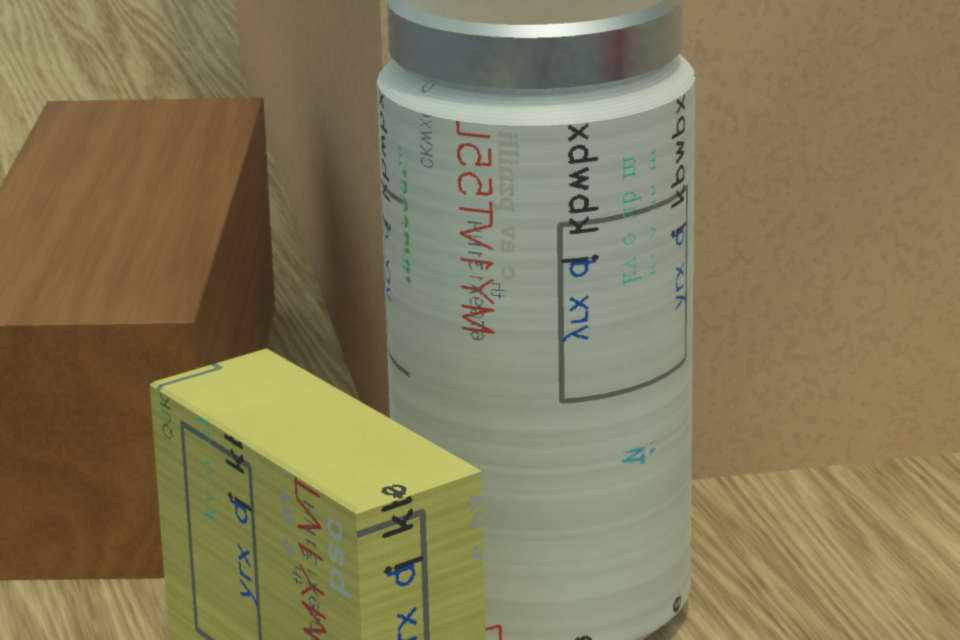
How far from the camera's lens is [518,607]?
0.586m

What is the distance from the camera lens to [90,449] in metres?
0.627

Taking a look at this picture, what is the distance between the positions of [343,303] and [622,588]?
19.1cm

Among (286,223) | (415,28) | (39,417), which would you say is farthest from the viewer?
(286,223)

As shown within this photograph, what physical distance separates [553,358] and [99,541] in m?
0.138

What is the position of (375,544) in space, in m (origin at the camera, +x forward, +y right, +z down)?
(0.485, -0.019, 0.041)

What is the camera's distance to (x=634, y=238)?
0.559 metres

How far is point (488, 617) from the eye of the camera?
589 millimetres

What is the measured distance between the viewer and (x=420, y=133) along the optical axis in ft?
1.818

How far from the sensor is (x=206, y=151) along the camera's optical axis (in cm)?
72.8

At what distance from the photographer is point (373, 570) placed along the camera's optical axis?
487 millimetres

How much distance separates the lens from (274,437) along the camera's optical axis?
0.510 meters

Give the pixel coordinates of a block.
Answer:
(118, 313)

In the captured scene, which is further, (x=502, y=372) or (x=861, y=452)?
(x=861, y=452)

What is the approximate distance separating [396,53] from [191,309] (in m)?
0.095

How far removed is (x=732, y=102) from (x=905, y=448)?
0.110 m

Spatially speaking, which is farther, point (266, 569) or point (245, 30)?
point (245, 30)

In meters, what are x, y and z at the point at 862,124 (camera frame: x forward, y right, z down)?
(0.656, 0.095, -0.049)
